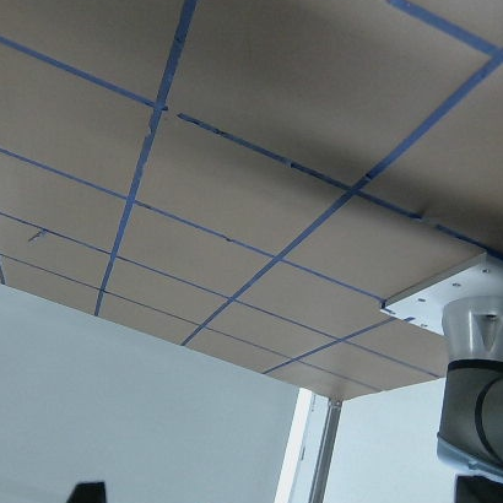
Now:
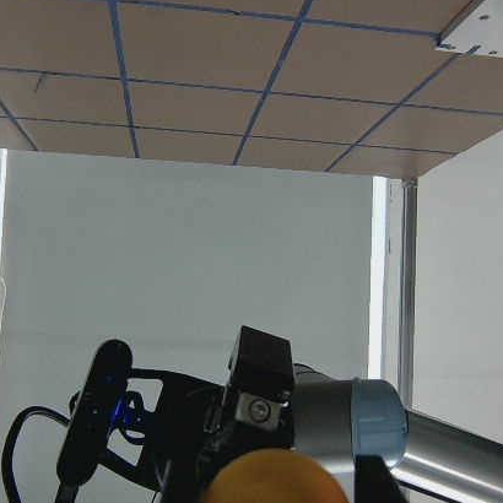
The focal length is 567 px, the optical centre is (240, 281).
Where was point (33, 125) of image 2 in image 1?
[11, 264]
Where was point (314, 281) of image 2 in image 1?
[224, 472]
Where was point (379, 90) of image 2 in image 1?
[327, 324]
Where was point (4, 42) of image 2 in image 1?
[22, 199]
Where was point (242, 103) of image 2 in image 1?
[208, 301]
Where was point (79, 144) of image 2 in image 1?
[46, 289]
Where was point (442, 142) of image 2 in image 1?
[370, 378]
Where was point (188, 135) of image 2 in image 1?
[150, 311]
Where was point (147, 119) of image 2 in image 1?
[119, 289]
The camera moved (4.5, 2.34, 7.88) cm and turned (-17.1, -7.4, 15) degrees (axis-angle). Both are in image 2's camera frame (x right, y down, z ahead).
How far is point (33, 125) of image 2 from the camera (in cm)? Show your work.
In image 1: (11, 264)
Lens distortion: small
With the camera's turn undone = (11, 264) rotated by (17.1, 7.4, -15) degrees = (66, 146)
Shift in x = 66 − 33 = 33 px
Pixels from centre = 66 − 240 = -174 px
Depth = (focal length × move right − pixels from centre × move ahead) ÷ shift = (567 × 4.5 − (-174) × 7.88) ÷ 33 = (2551.5 − (-1371.12)) ÷ 33 = 3922.62 ÷ 33 = 118.9 cm
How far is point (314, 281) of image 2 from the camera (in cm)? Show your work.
In image 1: (224, 472)
Lens distortion: small
With the camera's turn undone = (224, 472) rotated by (17.1, 7.4, -15) degrees = (322, 287)
Shift in x = 322 − 314 = 8 px, too small to triangulate
Depth ≈ 230.1 cm
